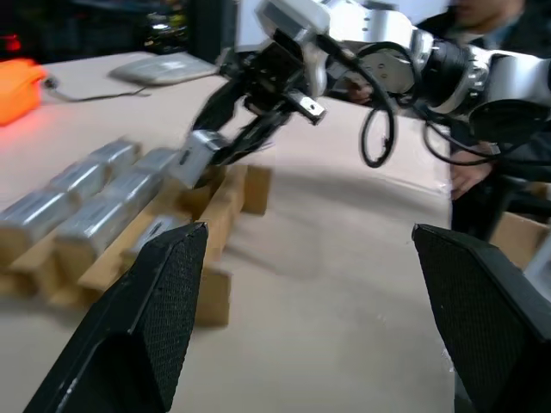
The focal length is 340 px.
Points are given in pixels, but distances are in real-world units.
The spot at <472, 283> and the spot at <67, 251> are 0.224 meters apart.
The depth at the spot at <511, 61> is 0.296 meters.
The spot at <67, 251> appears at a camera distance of 0.214 meters.
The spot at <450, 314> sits 0.081 meters from the camera.
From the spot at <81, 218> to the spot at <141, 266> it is 0.178 meters.
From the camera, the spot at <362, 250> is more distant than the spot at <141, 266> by 0.235 meters.
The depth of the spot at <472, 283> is 0.073 meters.
